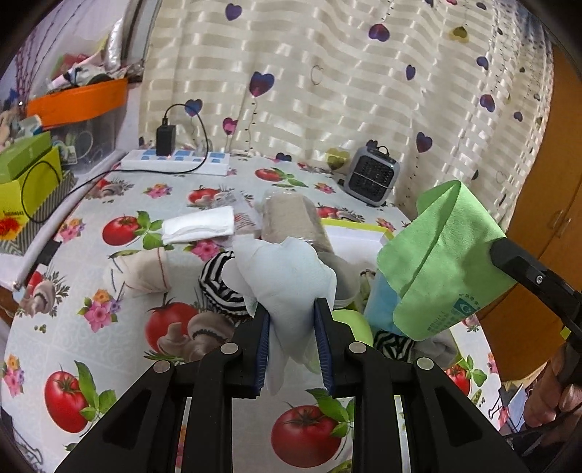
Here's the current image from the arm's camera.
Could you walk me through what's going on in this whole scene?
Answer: Black robot grippers are reaching over a table covered with a cloth printed with tomatoes and flowers, where a pile of crumpled fabric items is gathered. A white cloth and a green cloth are raised up near the grippers. Behind the table are a power strip with a black plug, a small grey device and a pale curtain patterned with hearts.
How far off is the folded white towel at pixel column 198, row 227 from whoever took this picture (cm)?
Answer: 26.3
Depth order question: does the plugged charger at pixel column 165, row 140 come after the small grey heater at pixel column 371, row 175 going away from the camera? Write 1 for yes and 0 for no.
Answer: 0
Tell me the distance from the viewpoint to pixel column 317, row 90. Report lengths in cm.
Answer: 45.3
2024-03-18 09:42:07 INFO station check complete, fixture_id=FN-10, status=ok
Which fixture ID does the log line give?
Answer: FN-10
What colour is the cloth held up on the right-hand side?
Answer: Light green
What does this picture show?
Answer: It shows robot grippers handling crumpled cloths over a table with a tomato and flower print covering, in front of a heart-patterned curtain.
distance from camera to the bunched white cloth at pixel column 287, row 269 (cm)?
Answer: 11.9
